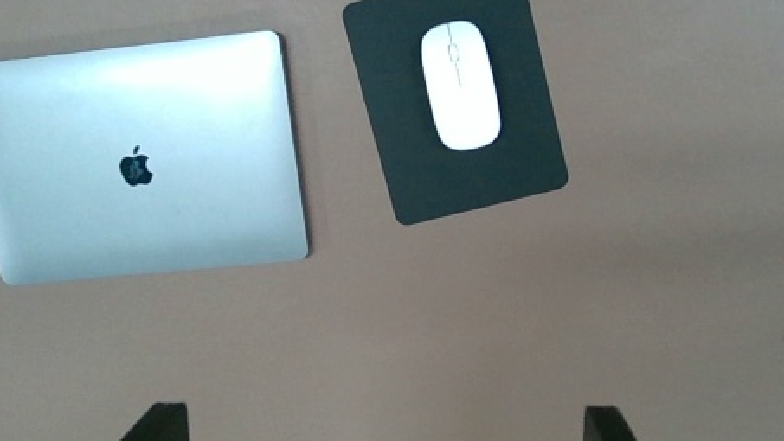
Taking x to grow rightward, would the offset dx = x_centre - x_object for the laptop be negative or positive? Return JSON.
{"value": "positive"}
Wedging a spacer between the laptop and the mouse, should it be placed just right or left of the laptop in the image? Return JSON.
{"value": "right"}
Held at the same distance in front of a wrist camera, which would block less of the view, the mouse or the laptop? Return JSON.
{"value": "the mouse"}
Which of the laptop or the mouse would leave less free room in a box after being packed? Return JSON.
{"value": "the laptop"}
